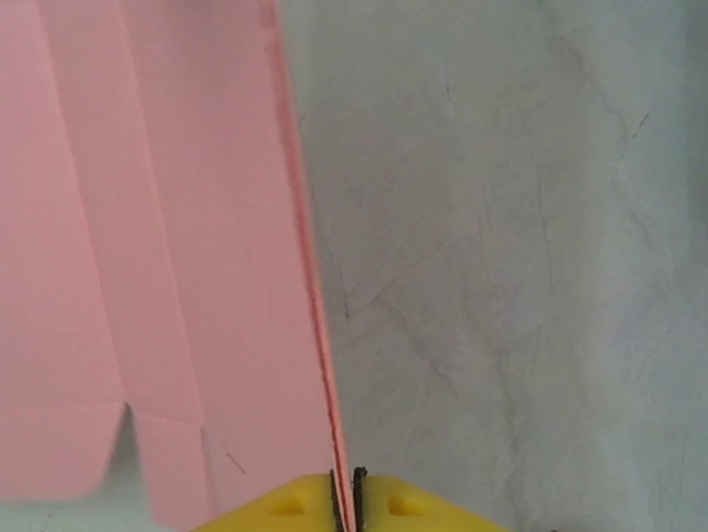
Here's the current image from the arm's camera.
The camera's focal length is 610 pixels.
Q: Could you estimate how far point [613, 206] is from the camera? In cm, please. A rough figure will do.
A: 33 cm
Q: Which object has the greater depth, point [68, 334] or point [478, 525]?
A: point [68, 334]
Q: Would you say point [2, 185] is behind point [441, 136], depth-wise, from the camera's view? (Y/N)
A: N
